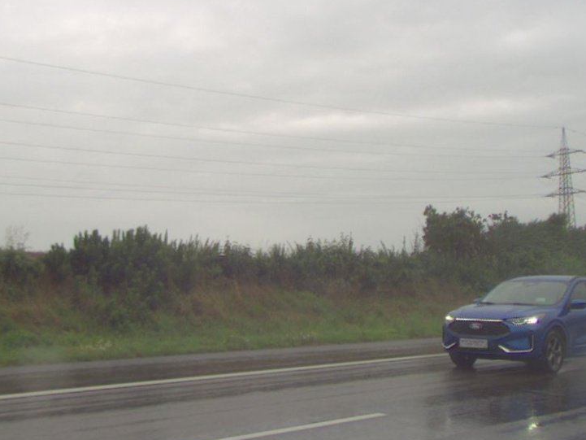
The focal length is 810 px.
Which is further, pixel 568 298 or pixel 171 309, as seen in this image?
pixel 171 309

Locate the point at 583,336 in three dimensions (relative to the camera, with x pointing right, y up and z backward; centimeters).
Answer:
(496, -196, -1450)

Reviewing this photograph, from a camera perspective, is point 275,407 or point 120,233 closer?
point 275,407

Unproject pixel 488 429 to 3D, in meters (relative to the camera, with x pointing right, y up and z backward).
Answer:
(3.26, -3.39, -13.83)

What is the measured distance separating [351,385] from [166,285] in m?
11.8

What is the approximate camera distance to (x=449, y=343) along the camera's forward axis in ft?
46.2

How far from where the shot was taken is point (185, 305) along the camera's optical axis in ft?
71.3

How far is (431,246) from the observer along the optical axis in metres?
33.6

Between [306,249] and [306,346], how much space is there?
392 inches

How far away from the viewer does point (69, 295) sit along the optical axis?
1999 cm

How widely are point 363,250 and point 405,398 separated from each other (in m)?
19.3

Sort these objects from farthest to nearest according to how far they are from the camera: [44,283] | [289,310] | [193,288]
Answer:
[289,310]
[193,288]
[44,283]

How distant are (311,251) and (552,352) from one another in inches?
581

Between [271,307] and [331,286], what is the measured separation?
11.1 ft

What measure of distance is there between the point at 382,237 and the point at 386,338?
9613 millimetres

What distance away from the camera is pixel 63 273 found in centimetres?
2042

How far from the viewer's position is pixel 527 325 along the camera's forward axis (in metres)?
13.7

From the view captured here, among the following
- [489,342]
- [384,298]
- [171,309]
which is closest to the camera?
[489,342]

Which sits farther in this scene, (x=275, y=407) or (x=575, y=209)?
(x=575, y=209)

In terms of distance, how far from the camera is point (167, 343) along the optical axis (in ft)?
56.6

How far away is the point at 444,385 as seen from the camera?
37.9 ft

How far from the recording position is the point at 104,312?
19.5 metres

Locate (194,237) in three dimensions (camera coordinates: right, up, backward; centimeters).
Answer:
(-310, -51, -2521)
